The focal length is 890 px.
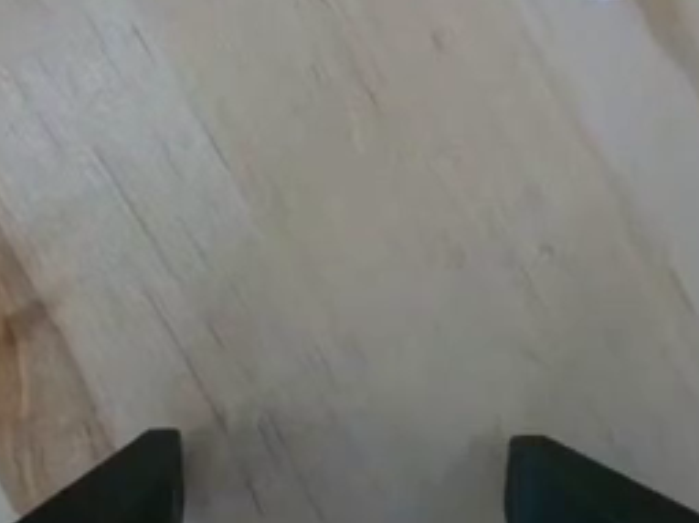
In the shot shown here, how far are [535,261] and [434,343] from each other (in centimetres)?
1.8

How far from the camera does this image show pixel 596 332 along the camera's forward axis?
0.12 m

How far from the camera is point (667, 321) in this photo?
12.3 centimetres

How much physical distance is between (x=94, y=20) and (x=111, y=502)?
0.226 feet

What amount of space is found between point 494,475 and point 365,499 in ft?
0.06

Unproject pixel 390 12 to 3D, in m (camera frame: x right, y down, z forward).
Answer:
(0.005, -0.034, 0.125)

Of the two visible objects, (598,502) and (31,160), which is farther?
(31,160)

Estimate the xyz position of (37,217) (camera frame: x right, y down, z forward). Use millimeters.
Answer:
(-41, -6, 114)

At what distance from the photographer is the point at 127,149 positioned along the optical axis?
0.12 metres

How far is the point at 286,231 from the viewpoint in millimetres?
118

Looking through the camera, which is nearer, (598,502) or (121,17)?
(598,502)

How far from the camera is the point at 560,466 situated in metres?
0.10

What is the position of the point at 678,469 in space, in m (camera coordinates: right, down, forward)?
(0.043, 0.028, 0.119)

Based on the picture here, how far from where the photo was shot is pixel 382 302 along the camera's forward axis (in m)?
0.12

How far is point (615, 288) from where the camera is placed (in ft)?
0.40

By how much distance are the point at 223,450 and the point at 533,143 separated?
5.9cm

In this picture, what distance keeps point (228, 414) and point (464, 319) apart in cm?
3.3

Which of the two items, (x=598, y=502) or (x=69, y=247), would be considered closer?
(x=598, y=502)

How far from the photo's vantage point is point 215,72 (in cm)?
12.1

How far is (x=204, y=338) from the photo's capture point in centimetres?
11.4

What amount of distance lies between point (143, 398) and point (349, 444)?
0.03 meters
